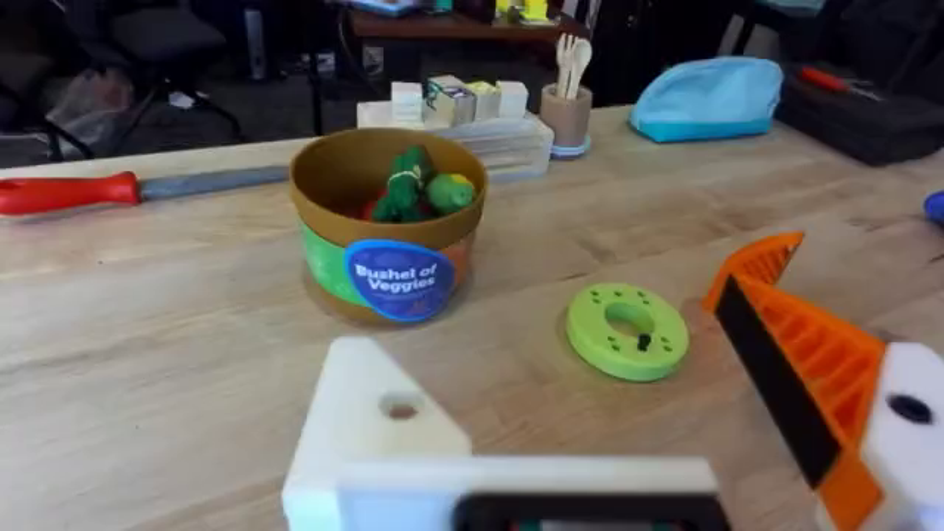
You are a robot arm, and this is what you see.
How wide is the blue pouch from the gripper's point of view?
Answer: The real-world width of the blue pouch is close to 99 mm.
